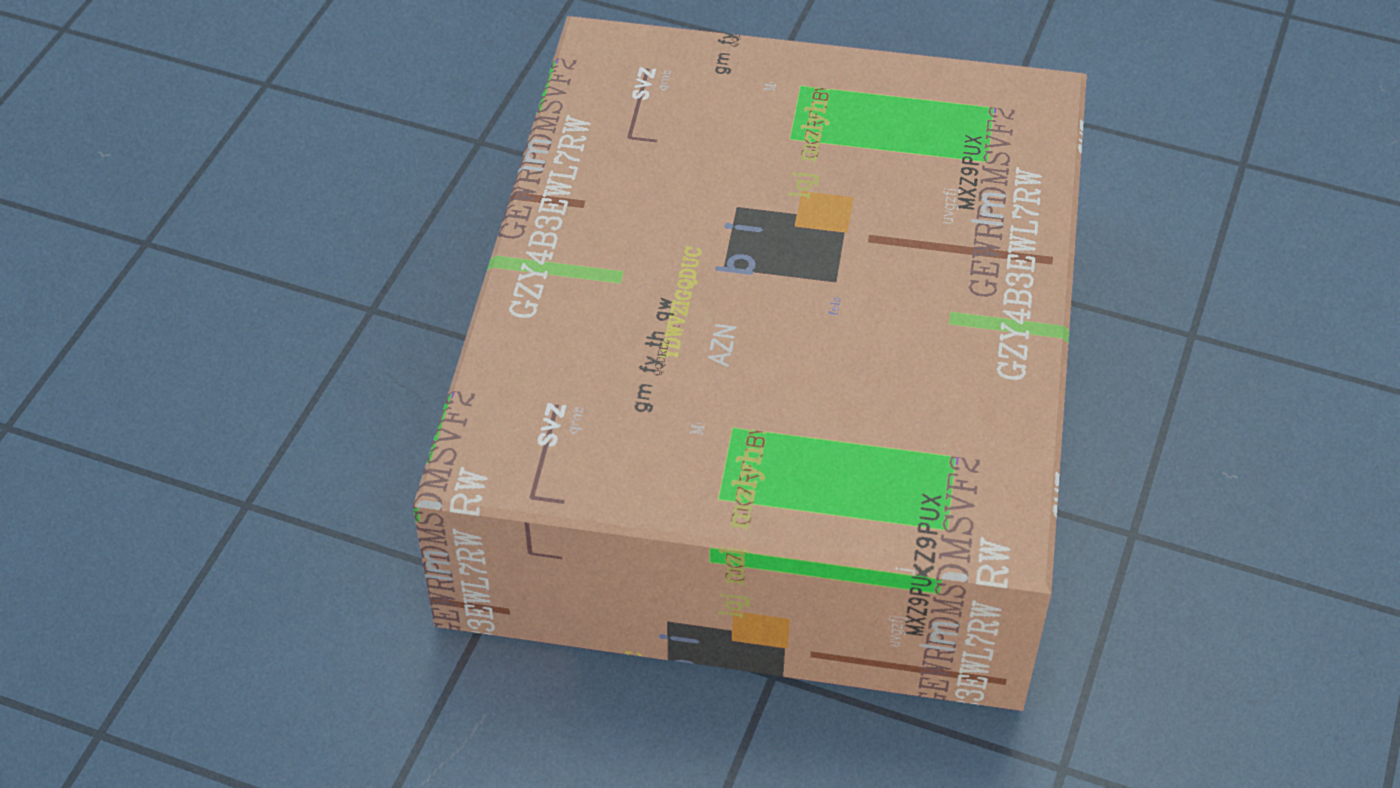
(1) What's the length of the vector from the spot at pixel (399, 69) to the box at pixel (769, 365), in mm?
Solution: roughly 104 mm
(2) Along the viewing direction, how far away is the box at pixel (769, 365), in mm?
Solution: roughly 249 mm
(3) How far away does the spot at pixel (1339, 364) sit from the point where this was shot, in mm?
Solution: roughly 285 mm
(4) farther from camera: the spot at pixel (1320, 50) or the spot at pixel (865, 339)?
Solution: the spot at pixel (1320, 50)
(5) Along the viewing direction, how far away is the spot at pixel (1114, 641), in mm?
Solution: roughly 256 mm
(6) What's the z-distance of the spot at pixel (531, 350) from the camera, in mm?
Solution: roughly 251 mm
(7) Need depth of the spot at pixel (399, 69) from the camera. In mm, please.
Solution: roughly 323 mm
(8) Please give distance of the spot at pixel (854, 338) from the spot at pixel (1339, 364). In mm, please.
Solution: roughly 77 mm
